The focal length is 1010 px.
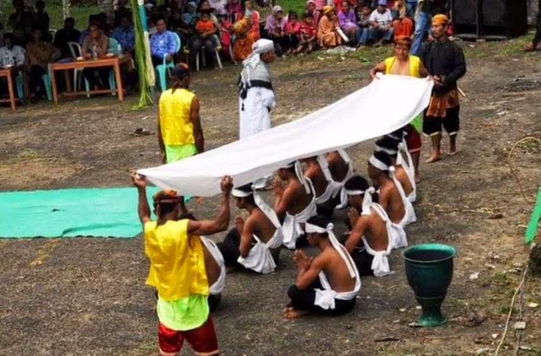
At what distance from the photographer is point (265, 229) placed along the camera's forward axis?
8008mm

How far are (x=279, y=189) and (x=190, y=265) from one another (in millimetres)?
2925

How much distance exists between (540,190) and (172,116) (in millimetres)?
3236

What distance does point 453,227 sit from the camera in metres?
8.80

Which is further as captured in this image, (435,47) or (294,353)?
(435,47)

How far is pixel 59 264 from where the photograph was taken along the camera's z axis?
8758mm

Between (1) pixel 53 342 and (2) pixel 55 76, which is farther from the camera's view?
(2) pixel 55 76

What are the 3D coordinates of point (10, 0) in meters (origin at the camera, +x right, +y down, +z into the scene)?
(-8.11, -5.53, 31.45)

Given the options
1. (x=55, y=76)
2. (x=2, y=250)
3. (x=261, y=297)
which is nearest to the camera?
(x=261, y=297)

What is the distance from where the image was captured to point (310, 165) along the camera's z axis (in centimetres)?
927

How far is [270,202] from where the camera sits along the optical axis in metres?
9.95

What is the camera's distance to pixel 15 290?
8.19 m

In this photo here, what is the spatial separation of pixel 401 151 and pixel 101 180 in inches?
152

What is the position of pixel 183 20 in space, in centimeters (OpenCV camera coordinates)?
(-161, -291, 1864)

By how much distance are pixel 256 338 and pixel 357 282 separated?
0.82m

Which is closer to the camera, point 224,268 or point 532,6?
point 224,268

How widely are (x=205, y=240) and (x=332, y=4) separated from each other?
13.6m

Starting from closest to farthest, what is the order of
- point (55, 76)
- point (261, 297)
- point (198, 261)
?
point (198, 261) < point (261, 297) < point (55, 76)

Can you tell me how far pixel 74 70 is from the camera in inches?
674

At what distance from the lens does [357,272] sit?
7262 mm

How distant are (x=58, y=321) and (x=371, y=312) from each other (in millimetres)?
2324

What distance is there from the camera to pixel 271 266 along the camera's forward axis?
8.09 metres

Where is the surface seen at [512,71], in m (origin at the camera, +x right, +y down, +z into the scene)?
(3.62, -1.59, 15.05)
